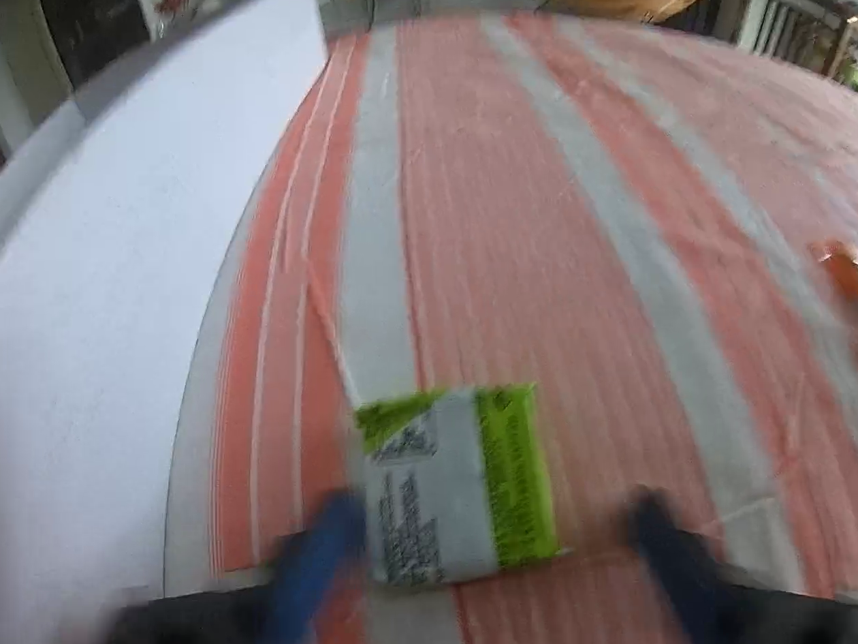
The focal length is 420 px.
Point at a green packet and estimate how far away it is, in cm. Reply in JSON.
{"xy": [457, 490], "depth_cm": 10.8}
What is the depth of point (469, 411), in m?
0.114
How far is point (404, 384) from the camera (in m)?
0.144
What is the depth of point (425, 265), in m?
0.167
